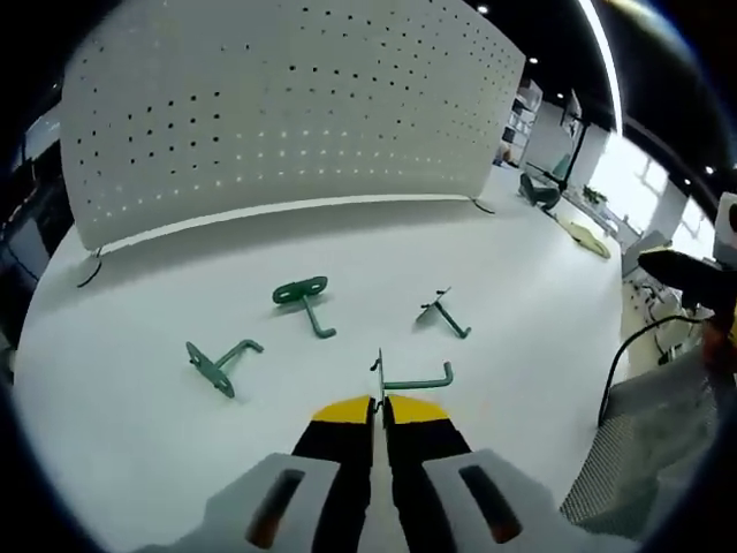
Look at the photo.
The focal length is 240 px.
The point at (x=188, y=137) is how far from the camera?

The camera is 16.1cm from the point at (x=188, y=137).

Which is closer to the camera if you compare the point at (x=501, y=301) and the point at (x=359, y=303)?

The point at (x=359, y=303), it seems.

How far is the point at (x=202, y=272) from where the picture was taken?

That's 18.4cm.

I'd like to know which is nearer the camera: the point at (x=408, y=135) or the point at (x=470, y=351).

The point at (x=470, y=351), it seems.

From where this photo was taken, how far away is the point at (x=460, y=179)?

The depth is 42.2cm.

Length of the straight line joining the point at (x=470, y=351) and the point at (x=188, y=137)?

It's about 34.1cm.

